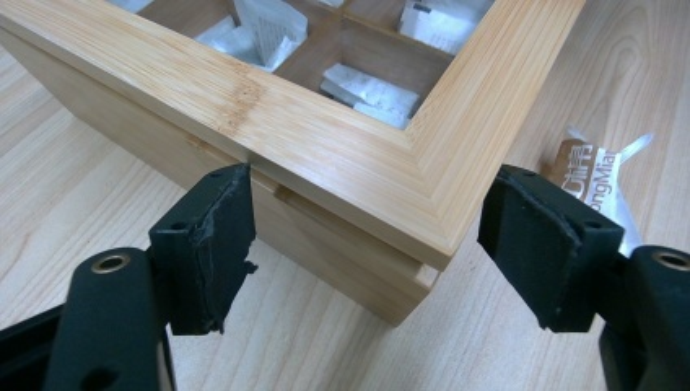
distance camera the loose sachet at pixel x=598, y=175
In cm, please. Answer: 16.4 cm
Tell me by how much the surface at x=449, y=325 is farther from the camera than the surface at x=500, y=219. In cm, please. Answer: 6.6 cm
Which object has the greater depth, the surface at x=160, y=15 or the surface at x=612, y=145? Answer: The surface at x=612, y=145
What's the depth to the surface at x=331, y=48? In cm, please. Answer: 14.6 cm
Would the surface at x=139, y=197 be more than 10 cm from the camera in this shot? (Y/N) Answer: Y
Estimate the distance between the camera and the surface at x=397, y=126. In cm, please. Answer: 14.1 cm
